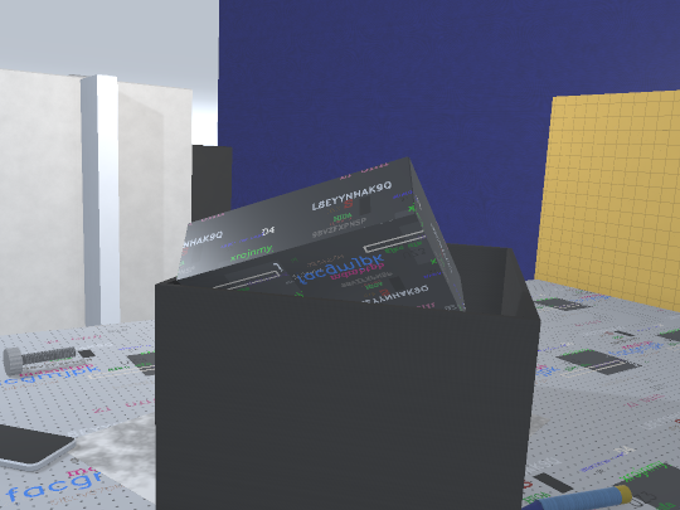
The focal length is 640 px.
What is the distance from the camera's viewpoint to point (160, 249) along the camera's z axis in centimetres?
259.7

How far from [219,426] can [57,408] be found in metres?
0.382

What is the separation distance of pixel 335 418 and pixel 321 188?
0.183m

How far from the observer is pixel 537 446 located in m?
0.748

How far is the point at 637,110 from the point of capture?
157.4 centimetres

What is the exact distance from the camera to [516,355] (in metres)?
0.460

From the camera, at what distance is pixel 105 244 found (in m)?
2.236

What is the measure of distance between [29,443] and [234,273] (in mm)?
359

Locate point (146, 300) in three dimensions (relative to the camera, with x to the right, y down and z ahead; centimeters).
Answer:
(-78.3, 18.5, 259.8)

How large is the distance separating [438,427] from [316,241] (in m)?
0.170

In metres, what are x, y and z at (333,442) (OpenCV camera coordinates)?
(-0.005, 0.149, 0.500)

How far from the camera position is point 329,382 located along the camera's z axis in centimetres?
49.3

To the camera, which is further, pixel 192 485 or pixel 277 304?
pixel 192 485

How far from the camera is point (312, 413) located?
19.69 inches

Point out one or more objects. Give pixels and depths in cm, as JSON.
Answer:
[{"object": "box", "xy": [331, 243], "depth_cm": 47.9}, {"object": "bolt", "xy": [18, 360], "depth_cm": 89.4}, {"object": "phone", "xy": [1, 445], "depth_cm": 68.1}, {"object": "marker", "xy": [578, 501], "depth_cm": 60.0}]

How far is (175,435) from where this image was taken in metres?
0.529
